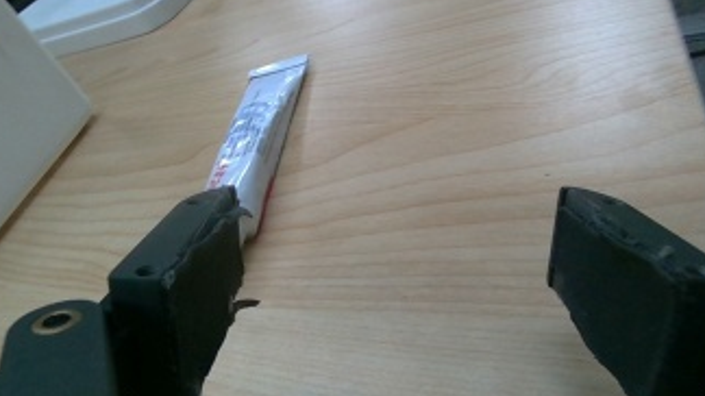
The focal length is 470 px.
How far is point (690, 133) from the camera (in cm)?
13.9
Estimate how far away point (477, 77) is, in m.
0.193
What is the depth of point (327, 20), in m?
0.280
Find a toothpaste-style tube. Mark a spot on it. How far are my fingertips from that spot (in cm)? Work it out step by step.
Where the fingertips would meet: at (395, 218), depth ≈ 11.2 cm
Toothpaste-style tube: at (262, 144), depth ≈ 18.7 cm
Ahead = object depth - fingertip depth = 18.7 - 11.2 = 7.5 cm
Right of the fingertips ≈ -4.7 cm
Down from the fingertips ≈ -2.5 cm
Straight-line distance = √(ahead² + right² + down²) = √(7.5² + (-4.7)² + (-2.5)²) = 9.2 cm
